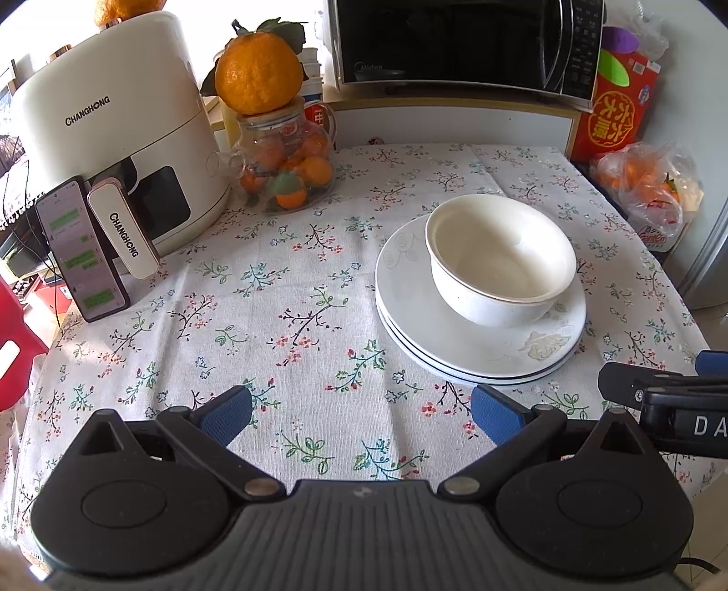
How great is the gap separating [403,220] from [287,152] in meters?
0.158

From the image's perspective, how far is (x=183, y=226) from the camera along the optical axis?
35.3 cm

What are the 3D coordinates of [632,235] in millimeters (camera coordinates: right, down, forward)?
(370, -100, 342)

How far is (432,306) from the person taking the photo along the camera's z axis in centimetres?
26.0

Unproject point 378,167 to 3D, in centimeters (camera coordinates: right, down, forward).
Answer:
(2.5, -20.4, 45.9)

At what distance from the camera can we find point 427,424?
0.224 meters

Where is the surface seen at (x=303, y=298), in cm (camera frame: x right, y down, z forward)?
(-5.2, -0.9, 30.5)

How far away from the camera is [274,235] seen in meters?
0.363

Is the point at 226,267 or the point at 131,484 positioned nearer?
the point at 131,484

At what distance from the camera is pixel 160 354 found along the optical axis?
0.272 metres

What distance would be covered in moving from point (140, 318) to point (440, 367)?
0.977 ft

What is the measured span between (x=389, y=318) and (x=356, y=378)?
54 mm

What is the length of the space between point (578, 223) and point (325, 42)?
1.468ft

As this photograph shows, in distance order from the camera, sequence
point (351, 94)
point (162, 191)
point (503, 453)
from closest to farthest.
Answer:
point (503, 453), point (162, 191), point (351, 94)

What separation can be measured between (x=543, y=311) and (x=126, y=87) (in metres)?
0.417

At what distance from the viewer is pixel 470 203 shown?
0.840ft

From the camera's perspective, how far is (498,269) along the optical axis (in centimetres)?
26.1

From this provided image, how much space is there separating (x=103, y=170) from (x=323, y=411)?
321mm

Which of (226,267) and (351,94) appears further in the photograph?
(351,94)

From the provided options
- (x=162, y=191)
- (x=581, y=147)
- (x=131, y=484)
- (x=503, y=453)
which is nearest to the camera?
(x=131, y=484)

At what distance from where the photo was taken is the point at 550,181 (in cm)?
43.9

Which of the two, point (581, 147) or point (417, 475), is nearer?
point (417, 475)

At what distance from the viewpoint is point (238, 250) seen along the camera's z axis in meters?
0.354
